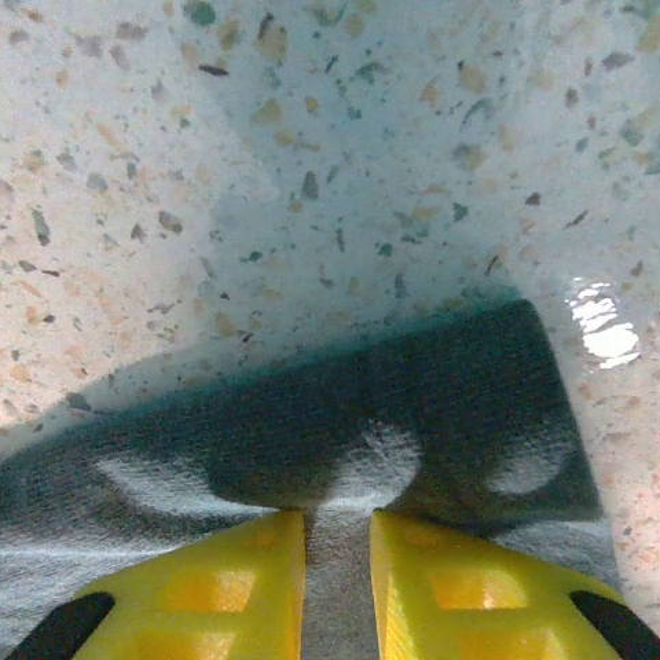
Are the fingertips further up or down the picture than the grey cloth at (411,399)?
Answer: Down.
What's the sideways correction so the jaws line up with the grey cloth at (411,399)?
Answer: 10 millimeters right.
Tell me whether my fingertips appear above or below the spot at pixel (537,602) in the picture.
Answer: Above.
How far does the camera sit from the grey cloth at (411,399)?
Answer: 76 millimeters.
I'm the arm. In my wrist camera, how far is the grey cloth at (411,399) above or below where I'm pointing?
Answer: 31 millimeters up.
